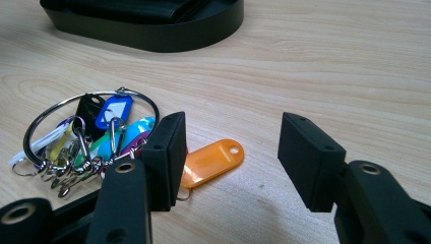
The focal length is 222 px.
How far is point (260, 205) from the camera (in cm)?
12.1
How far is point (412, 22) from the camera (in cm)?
23.0
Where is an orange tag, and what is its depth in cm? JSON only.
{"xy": [211, 161], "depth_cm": 13.7}
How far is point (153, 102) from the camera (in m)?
0.18
